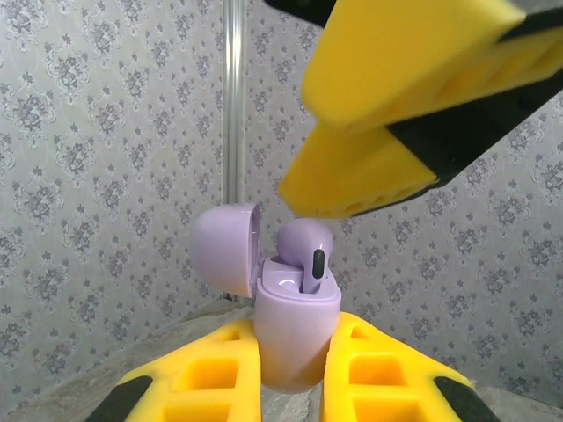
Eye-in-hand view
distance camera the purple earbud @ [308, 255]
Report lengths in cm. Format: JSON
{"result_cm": 8}
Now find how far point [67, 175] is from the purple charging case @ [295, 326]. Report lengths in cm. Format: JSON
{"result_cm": 59}
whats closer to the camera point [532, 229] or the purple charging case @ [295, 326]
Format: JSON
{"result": "purple charging case @ [295, 326]"}
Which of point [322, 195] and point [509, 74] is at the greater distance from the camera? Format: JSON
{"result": "point [322, 195]"}
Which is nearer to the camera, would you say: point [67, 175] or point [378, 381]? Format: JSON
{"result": "point [378, 381]"}
